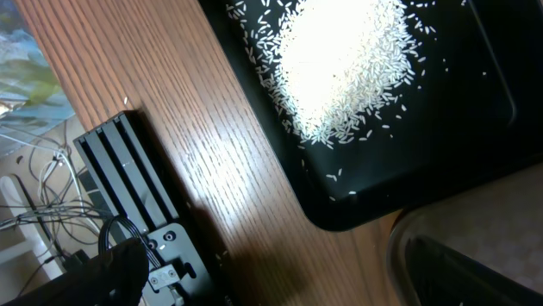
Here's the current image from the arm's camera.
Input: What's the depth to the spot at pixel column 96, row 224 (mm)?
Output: 1336
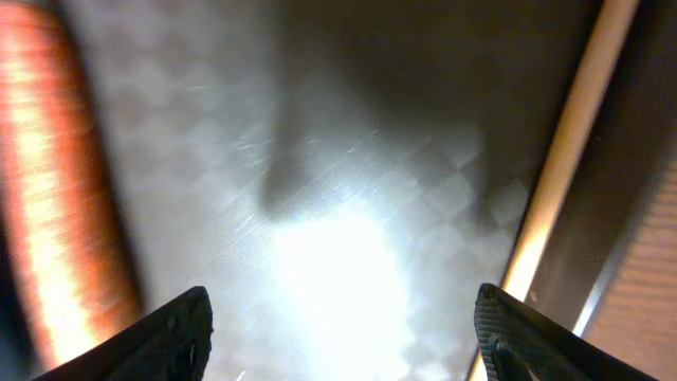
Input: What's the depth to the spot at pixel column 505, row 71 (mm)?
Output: 94
